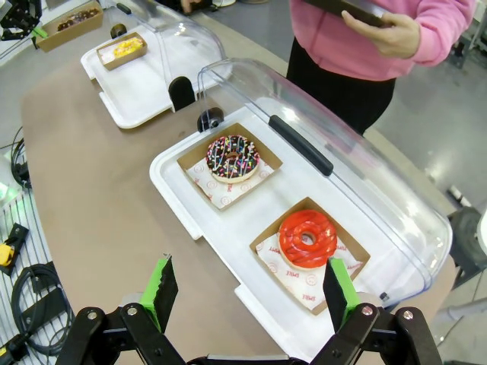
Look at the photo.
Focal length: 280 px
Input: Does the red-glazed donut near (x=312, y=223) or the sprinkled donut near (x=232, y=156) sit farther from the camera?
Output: The sprinkled donut.
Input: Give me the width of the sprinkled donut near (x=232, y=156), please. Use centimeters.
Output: ~8.9 cm.
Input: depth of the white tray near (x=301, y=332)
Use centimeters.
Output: ~36.1 cm.
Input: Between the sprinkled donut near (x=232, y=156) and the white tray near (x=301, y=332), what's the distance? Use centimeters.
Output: ~31.0 cm.
